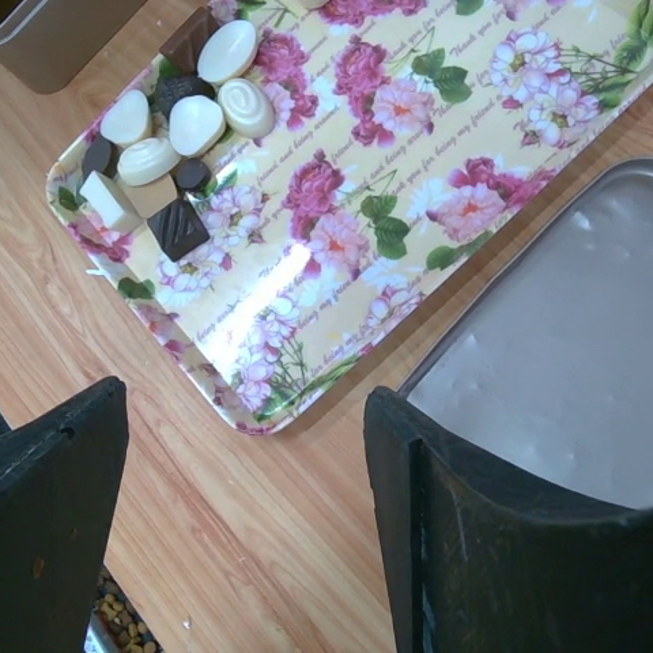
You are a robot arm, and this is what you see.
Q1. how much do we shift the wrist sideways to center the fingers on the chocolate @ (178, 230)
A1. 4.3cm to the left

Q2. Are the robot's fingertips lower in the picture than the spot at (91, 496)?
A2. no

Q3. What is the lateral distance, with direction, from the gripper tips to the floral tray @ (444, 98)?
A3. 9.9cm to the right

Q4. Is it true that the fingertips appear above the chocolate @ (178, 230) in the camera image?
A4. no

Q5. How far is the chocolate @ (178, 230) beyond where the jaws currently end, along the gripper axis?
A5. 16.2cm

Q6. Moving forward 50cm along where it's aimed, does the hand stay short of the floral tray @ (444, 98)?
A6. no

